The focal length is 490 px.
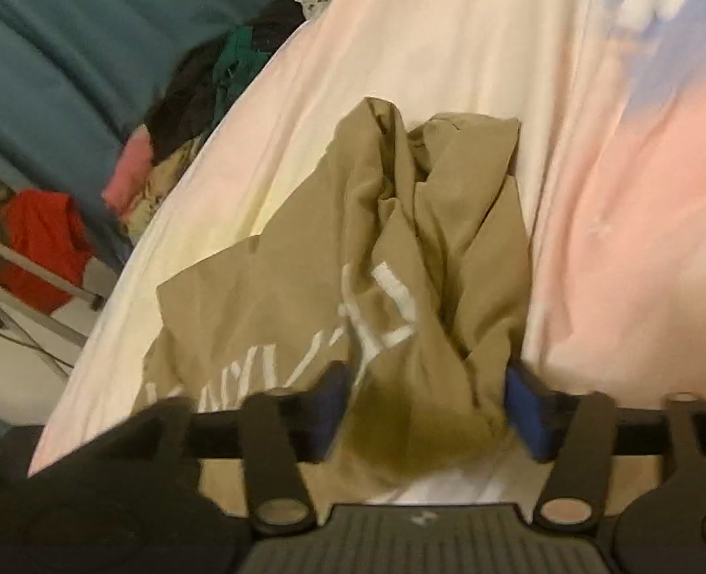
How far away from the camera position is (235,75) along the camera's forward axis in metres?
0.970

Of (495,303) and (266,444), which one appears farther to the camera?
(495,303)

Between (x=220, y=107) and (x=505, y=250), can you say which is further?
(x=220, y=107)

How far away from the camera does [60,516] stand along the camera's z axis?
0.183 feet

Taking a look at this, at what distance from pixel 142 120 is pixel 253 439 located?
128.8 centimetres

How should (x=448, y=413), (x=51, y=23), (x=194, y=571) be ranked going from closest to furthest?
(x=194, y=571) < (x=448, y=413) < (x=51, y=23)

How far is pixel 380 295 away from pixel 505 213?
55mm

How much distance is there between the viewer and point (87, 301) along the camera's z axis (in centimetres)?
111.5

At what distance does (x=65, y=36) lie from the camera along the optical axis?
955 millimetres

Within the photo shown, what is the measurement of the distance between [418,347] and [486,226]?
0.052 meters

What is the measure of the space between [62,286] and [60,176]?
0.304 m

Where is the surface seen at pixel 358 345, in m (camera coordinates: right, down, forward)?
(0.002, 0.019, 0.157)

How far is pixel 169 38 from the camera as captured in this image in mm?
1104

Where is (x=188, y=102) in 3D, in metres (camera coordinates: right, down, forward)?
(-0.414, -0.437, 1.068)

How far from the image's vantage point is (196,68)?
106.6 cm

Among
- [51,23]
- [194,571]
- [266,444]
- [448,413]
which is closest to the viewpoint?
[194,571]

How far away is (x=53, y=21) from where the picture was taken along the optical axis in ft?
3.010

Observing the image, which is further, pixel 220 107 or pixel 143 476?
pixel 220 107

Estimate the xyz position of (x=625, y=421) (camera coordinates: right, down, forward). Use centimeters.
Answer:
(4.8, 2.5, 7.4)

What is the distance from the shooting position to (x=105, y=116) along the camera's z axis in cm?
112.4

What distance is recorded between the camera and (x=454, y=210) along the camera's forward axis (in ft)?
0.551

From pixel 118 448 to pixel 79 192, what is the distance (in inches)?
51.81

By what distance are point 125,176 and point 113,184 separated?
48 mm
